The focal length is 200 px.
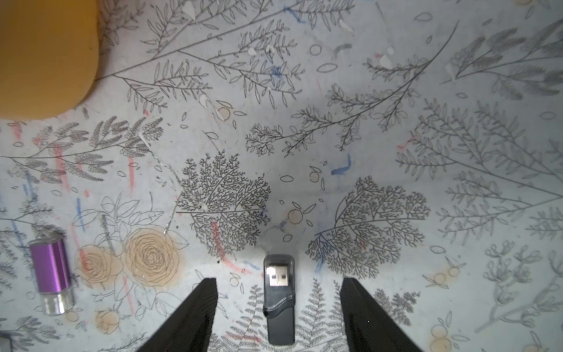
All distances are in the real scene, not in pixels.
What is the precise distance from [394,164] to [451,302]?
89 mm

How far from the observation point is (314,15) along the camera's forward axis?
0.358ft

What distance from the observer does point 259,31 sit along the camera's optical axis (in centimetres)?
11.1

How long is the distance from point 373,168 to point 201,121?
0.11 meters

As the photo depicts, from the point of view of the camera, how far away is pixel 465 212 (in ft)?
0.39

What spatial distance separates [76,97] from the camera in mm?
108

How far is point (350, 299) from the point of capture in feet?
0.28

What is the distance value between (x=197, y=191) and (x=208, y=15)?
0.10m

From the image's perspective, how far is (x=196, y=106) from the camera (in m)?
0.12

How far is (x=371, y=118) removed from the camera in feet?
0.37

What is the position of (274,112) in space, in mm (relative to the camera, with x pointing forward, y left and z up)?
(116, 4, 35)

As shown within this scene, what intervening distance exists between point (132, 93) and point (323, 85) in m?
0.11

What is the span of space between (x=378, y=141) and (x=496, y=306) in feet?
0.40

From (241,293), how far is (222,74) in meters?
0.13

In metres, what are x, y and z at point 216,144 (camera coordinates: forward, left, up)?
(0.119, 0.039, 0.018)

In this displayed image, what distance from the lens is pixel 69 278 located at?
13.4cm

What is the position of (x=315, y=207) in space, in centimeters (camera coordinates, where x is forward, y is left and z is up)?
(12.1, -2.0, -1.8)

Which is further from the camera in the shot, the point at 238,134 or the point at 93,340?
the point at 93,340

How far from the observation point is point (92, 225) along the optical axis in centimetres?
12.9
